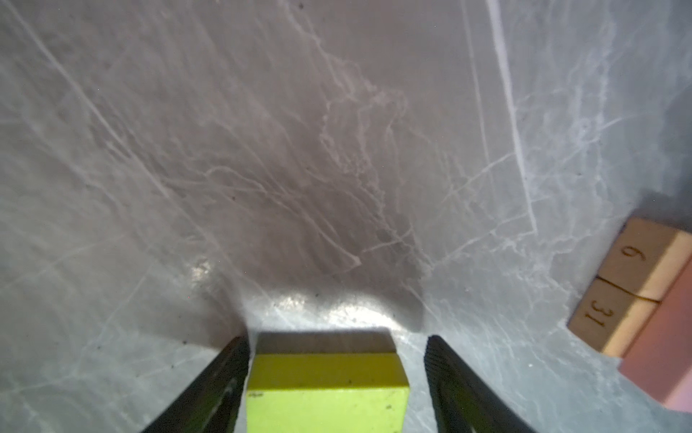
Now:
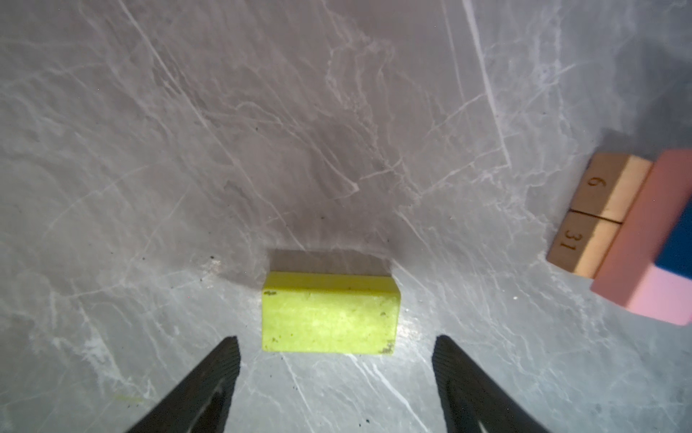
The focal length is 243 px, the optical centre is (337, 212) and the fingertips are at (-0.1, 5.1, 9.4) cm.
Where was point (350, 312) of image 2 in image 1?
[351, 407]
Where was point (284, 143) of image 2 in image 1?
[269, 214]
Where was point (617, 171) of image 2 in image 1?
[662, 247]
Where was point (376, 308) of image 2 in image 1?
[381, 402]
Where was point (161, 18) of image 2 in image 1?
[96, 61]
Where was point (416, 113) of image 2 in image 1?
[431, 176]
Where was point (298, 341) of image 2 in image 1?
out of view
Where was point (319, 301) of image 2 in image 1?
[315, 399]
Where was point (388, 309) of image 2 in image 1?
[395, 402]
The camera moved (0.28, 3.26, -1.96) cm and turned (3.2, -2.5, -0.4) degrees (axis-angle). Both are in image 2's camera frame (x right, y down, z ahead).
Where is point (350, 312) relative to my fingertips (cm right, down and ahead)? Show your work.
Match in image 1: (351, 407)
Lens distortion: small
Without the rotation = (351, 407) rotated by (-3.2, 2.5, 0.4) degrees = (361, 431)
Parallax in y = 431 − 312 = 119 px
Pixels from centre = 431 − 212 = 219 px
Depth = (focal length × move down − pixels from centre × move ahead) ÷ parallax = (243 × 3.26 − 219 × (-1.96)) ÷ 119 = (792.18 − (-429.24)) ÷ 119 = 1221.42 ÷ 119 = 10.3 cm
Right of the camera ≈ 0.6 cm
Down from the camera ≈ 4.0 cm
From the fingertips = (right, down, depth) − fingertips = (0.6, 4.0, 10.3) − (-0.1, 5.1, 9.4) = (0.7, -1.1, 0.9) cm
Between the fingers? maybe
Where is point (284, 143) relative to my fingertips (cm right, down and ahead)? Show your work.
Match in image 1: (269, 214)
Lens distortion: small
Without the rotation = (269, 214) rotated by (-3.2, 2.5, 0.4) degrees = (280, 227)
Parallax in y = 227 − 143 = 84 px
Pixels from centre = 227 − 212 = 15 px
Depth = (focal length × move down − pixels from centre × move ahead) ÷ parallax = (243 × 3.26 − 15 × (-1.96)) ÷ 84 = (792.18 − (-29.4)) ÷ 84 = 821.58 ÷ 84 = 9.8 cm
Right of the camera ≈ -2.1 cm
Down from the camera ≈ -2.6 cm
From the fingertips = (right, down, depth) − fingertips = (-2.1, -2.6, 9.8) − (-0.1, 5.1, 9.4) = (-2.0, -7.7, 0.4) cm
Between the fingers? no
